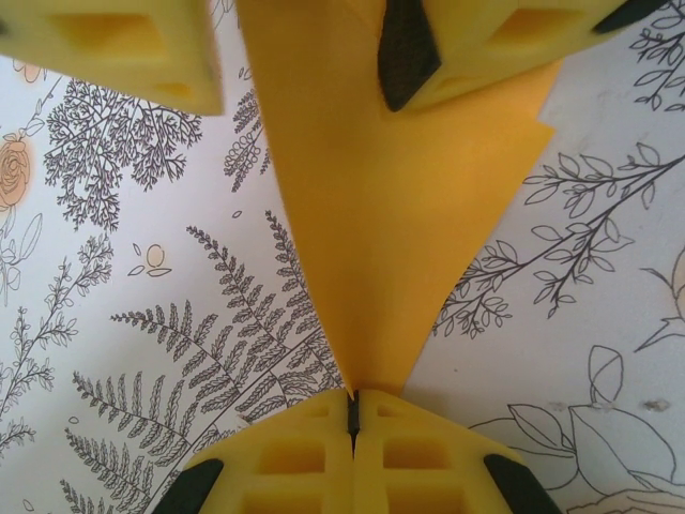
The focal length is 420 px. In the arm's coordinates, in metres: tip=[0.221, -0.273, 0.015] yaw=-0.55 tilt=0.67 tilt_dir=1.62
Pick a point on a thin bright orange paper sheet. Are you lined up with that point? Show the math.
Thin bright orange paper sheet: pixel (396, 197)
Where the gripper would land if it went straight down: (360, 406)
Gap right in the image: about 0.011 m
Gap up in the image: about 0.047 m
Image right, in the arm's axes = (cos(yaw), sin(yaw)) = (cos(-0.55), sin(-0.55)) = (0.853, -0.523)
Image up, in the arm's axes = (-sin(yaw), cos(yaw)) = (0.523, 0.853)
Move = gap right * image right + gap up * image up = 0.011 * (0.853, -0.523) + 0.047 * (0.523, 0.853) = (0.034, 0.034) m
New position = tip + move = (0.221, -0.273) + (0.034, 0.034) = (0.255, -0.239) m
Length of the move = sqrt(0.034^2 + 0.034^2) = 0.048 m
Lined up (within 0.02 m)? 0.048 >= 0.02, so no
